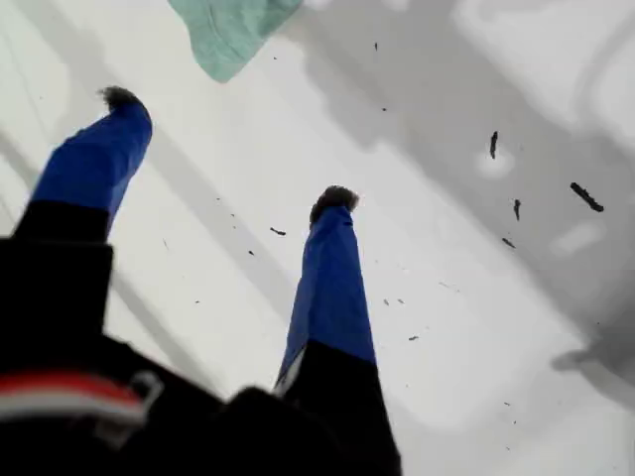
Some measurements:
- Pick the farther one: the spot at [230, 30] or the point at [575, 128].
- the spot at [230, 30]
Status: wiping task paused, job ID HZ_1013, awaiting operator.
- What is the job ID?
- The job ID is HZ_1013.
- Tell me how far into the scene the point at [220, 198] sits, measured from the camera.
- about 300 mm
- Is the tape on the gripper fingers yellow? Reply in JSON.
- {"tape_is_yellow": false, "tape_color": "blue"}
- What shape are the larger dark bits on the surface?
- Thin and elongated
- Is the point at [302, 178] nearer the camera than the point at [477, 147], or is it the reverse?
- the point at [477, 147]
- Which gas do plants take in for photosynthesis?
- Plants take in carbon dioxide for photosynthesis.
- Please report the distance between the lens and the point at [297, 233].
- about 281 mm
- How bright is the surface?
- Bright, with soft shadows
